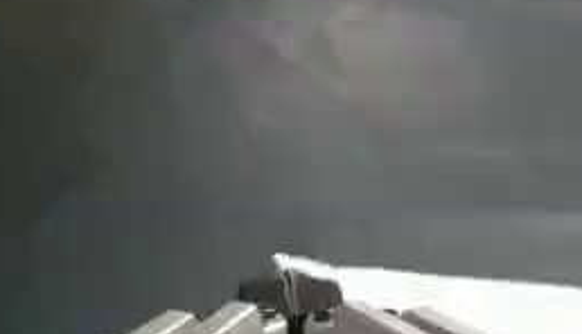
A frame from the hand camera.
(1) which of pixel 195,84 and pixel 402,278 does the camera see from farther away
Solution: Pixel 195,84.
(2) Work out how far pixel 420,143 is from the camera's viewpoint.
Solution: 30.4 centimeters.
(3) Tell me how far into the scene pixel 416,37 sits, measured from the camera.
Solution: 35.7 centimeters.
(4) How far off is pixel 567,299 from whoever took this picture?
Solution: 26.0 centimeters.
(5) what depth is pixel 16,93 at
Solution: 28.8 centimeters.
(6) Pixel 461,122 is how far from the camera?
Solution: 31.8 centimeters.
